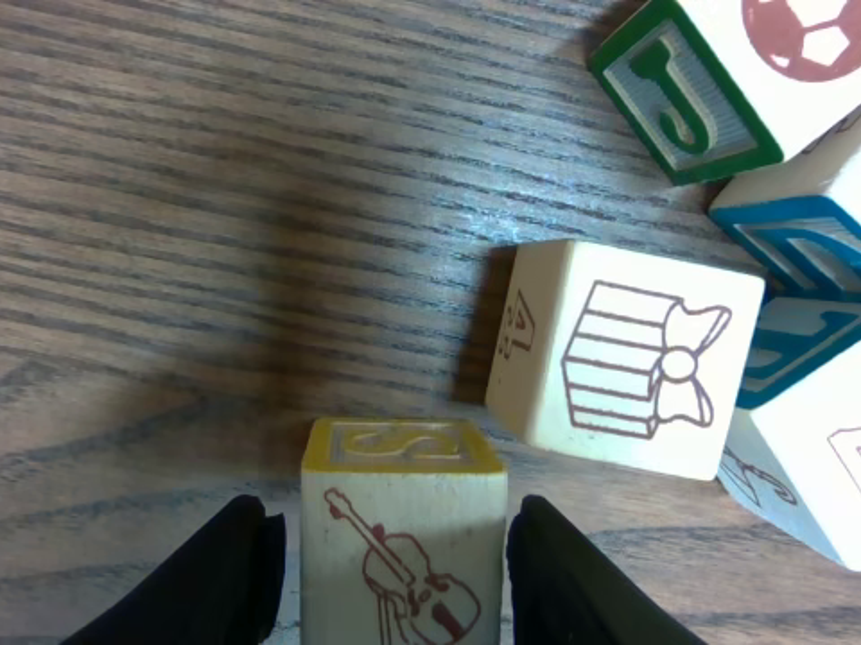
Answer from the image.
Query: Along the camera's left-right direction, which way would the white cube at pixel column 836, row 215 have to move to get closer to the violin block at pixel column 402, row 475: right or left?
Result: Left
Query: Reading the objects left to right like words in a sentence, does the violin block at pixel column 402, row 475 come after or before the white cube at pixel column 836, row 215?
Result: Before
